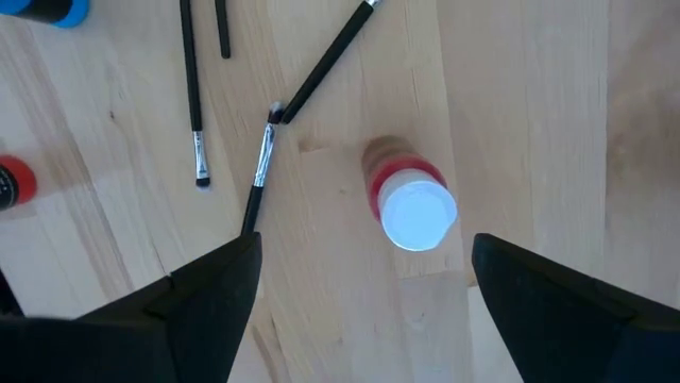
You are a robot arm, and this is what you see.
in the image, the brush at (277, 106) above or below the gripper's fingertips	Above
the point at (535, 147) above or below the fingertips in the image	Above
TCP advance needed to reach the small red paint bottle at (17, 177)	10.8 cm
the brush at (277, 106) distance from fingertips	13.0 cm
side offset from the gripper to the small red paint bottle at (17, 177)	Left by 21.3 cm
